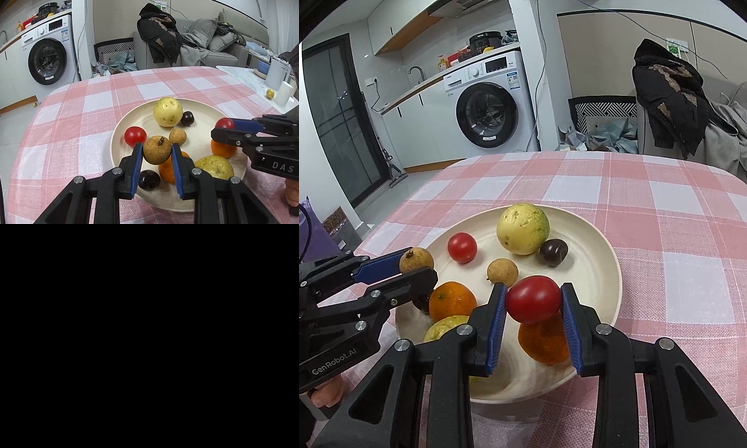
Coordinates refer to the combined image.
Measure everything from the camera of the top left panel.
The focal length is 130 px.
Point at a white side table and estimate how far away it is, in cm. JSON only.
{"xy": [255, 82], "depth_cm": 67.7}
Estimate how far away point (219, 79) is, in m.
0.409
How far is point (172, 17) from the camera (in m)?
1.039
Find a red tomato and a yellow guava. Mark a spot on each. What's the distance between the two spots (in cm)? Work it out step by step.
Red tomato: pixel (135, 136), depth ~ 17.1 cm
Yellow guava: pixel (168, 112), depth ~ 19.0 cm
Offset in the image plane ~ 5.6 cm
Depth offset = 19.0 - 17.1 = 1.9 cm
Straight-line distance = sqrt(offset in the image plane**2 + depth offset**2) = sqrt(5.6**2 + 1.9**2) = 5.9 cm
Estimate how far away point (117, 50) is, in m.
1.531
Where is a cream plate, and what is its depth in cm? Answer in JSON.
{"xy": [204, 111], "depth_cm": 23.3}
